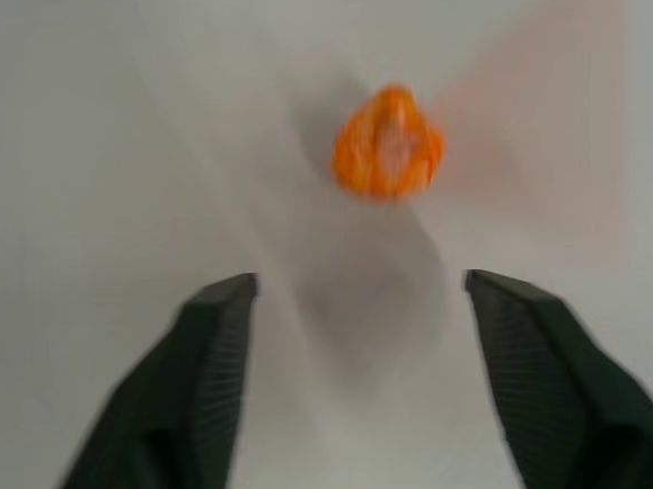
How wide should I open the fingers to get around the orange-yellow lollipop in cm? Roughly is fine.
3
